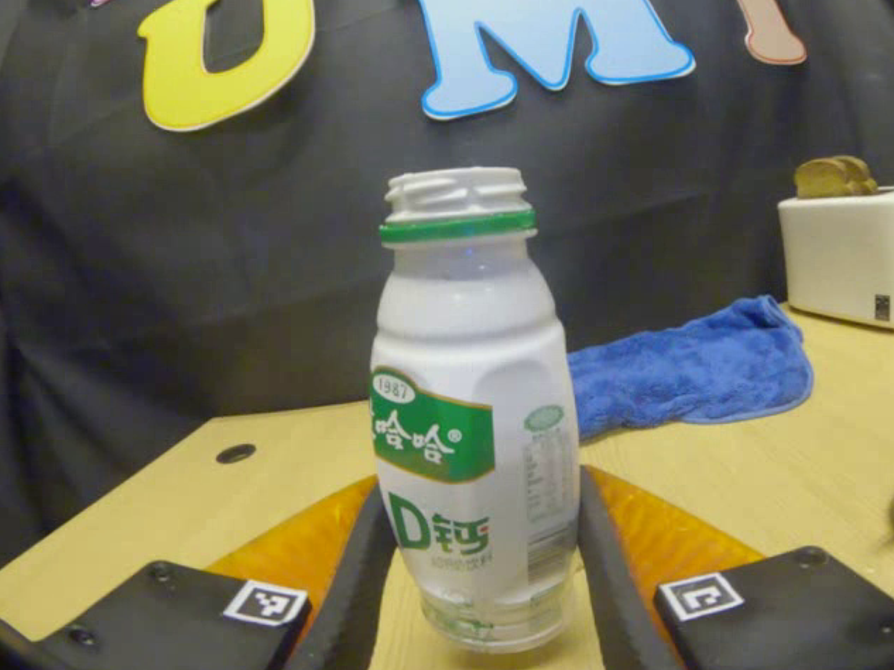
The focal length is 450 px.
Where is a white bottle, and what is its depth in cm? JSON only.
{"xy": [475, 416], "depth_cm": 9.3}
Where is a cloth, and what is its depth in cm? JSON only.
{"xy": [719, 371], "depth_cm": 39.3}
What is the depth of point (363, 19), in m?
0.499
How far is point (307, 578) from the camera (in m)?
0.076
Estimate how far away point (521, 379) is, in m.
0.096
